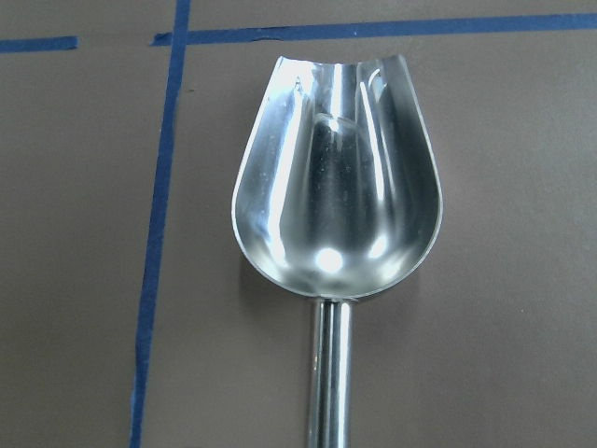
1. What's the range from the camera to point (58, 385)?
~10 inches.
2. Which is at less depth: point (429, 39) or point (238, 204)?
Point (238, 204).
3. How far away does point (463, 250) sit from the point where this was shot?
~9 inches.
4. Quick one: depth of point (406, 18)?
~10 inches.
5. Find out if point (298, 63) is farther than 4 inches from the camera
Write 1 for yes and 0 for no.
1
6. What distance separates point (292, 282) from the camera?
~8 inches.
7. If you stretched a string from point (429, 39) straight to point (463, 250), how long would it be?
~5 inches.
